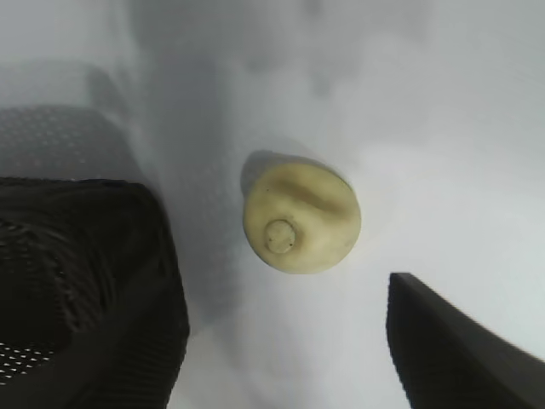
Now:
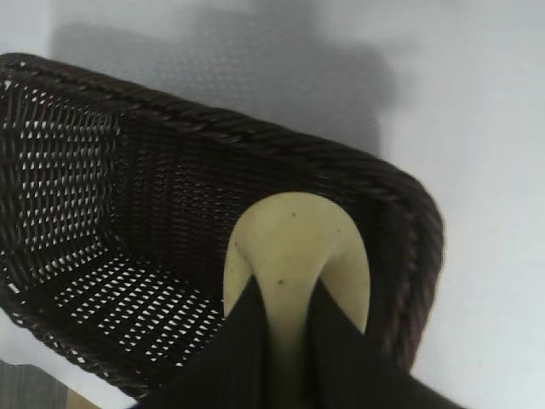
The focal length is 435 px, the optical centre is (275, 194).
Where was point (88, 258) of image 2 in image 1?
out of view
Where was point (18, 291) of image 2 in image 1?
out of view
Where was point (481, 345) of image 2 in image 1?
[281, 316]
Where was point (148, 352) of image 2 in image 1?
out of view
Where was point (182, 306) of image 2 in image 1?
out of view
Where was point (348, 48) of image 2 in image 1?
[61, 74]
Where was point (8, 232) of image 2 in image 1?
out of view
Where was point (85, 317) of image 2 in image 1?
out of view
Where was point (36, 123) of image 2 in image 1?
out of view
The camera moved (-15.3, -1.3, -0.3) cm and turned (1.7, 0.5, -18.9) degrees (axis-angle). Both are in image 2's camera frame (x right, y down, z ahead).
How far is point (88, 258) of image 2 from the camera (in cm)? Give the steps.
Same point in image 1: out of view, so can't triangulate
Depth by eye ≈ 35.7 cm
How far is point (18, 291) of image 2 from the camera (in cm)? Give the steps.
Same point in image 1: out of view, so can't triangulate
Depth by eye ≈ 32.3 cm
